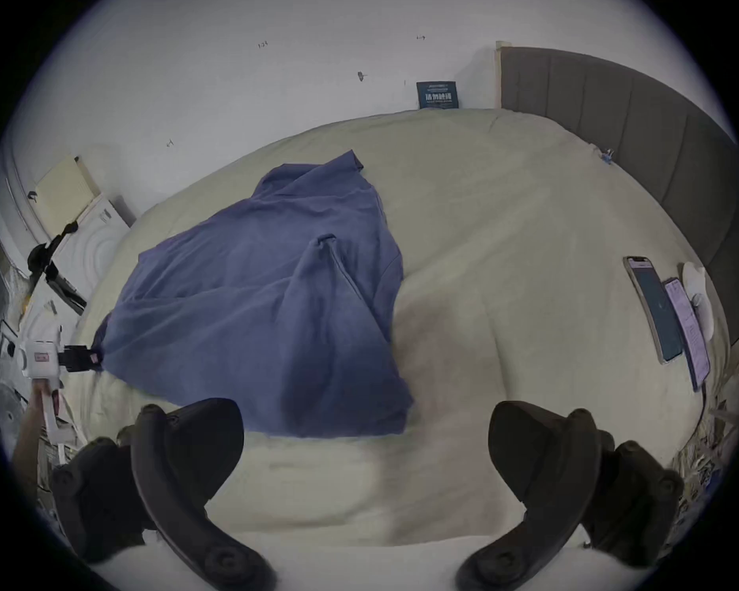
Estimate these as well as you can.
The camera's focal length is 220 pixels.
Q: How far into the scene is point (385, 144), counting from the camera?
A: 40.6 cm
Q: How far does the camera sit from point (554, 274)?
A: 17.0 cm
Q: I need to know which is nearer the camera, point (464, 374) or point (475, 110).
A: point (464, 374)
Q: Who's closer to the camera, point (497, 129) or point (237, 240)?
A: point (237, 240)
